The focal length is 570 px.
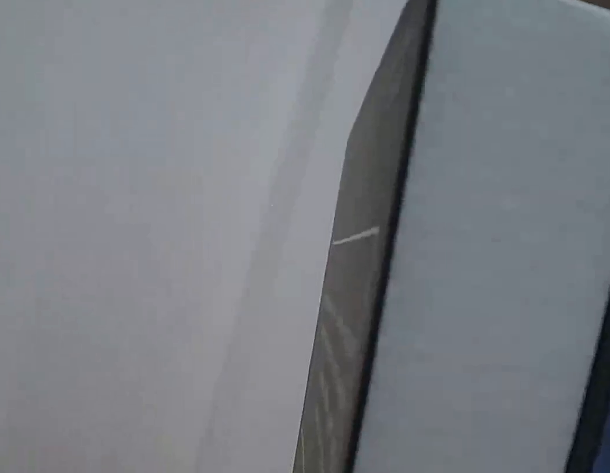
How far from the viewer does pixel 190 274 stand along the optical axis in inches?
53.16

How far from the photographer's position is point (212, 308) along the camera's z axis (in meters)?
1.37

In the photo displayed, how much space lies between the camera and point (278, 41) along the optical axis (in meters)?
1.38

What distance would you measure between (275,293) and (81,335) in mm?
465

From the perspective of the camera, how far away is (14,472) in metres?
1.25

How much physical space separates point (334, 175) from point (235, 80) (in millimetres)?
328

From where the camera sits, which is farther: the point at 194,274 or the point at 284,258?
the point at 194,274

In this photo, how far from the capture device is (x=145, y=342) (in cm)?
132.6

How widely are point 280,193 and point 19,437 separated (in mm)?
840

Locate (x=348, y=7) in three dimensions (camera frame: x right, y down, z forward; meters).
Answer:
(0.089, -0.481, 1.255)

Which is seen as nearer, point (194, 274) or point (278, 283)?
point (278, 283)

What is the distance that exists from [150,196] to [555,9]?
51.11 inches

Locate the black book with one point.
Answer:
(485, 278)

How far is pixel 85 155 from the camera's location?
1273 millimetres

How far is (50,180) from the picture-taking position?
1.25 m

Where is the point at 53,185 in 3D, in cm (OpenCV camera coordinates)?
(-54.5, -12.0, 125.6)

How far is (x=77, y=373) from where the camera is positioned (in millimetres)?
1285
